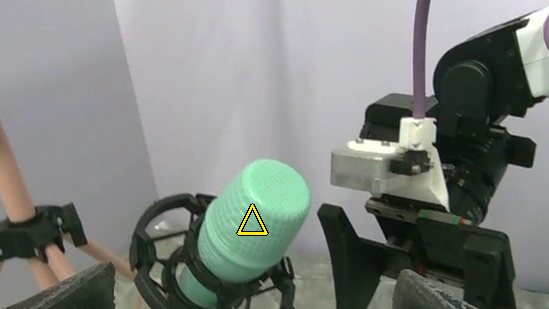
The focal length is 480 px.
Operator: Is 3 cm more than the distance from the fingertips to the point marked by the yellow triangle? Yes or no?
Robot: No.
